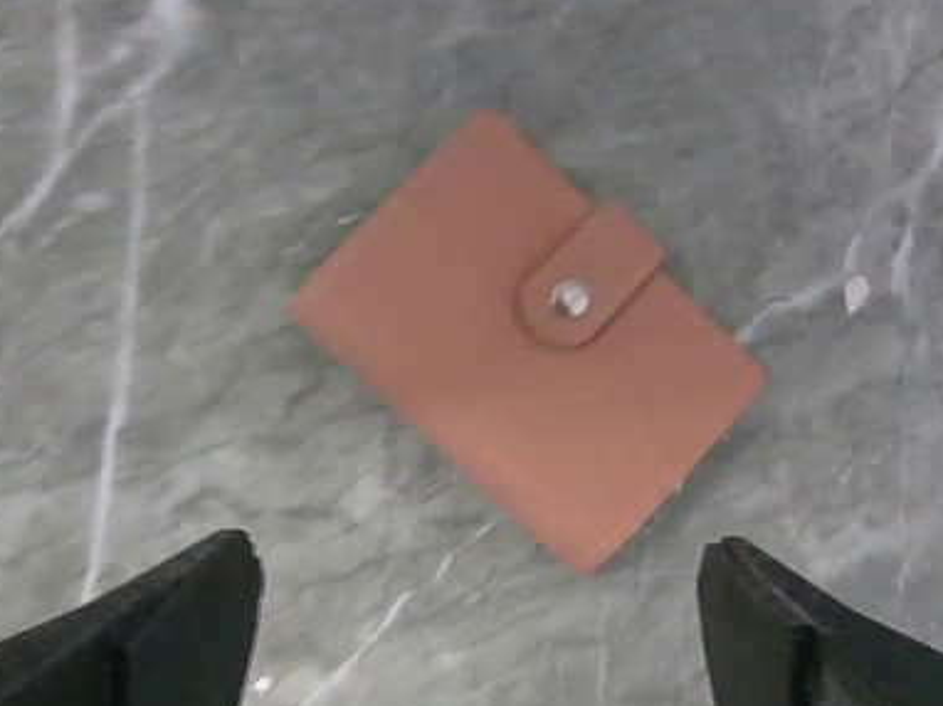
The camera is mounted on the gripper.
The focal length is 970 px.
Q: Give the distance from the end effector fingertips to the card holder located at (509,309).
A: The card holder is located 0.110 m from the end effector's fingertips.
